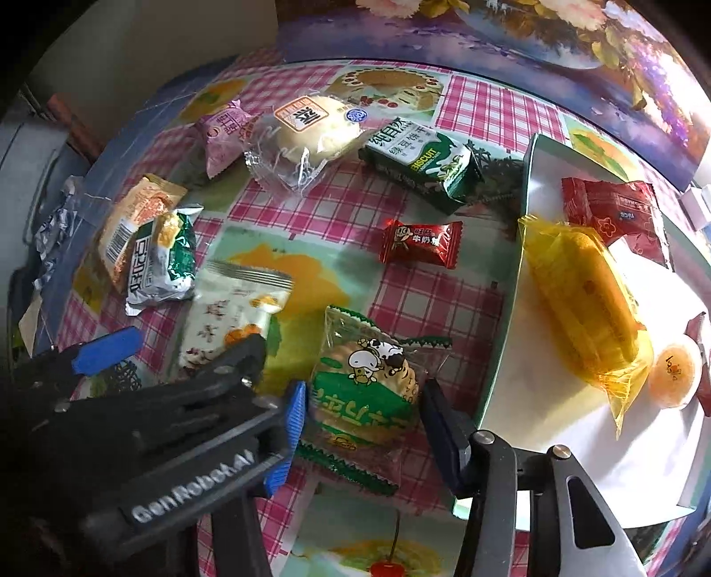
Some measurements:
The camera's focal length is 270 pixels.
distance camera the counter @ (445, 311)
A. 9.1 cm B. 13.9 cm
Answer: B
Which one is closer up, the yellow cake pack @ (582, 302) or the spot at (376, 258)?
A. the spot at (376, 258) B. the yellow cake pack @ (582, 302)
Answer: B
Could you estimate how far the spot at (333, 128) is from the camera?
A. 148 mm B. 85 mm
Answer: A
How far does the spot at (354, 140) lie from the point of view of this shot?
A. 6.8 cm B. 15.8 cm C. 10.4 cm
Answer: B
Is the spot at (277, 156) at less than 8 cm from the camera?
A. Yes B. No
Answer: B
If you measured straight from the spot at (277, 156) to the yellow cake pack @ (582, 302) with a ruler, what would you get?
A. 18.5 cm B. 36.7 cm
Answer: A
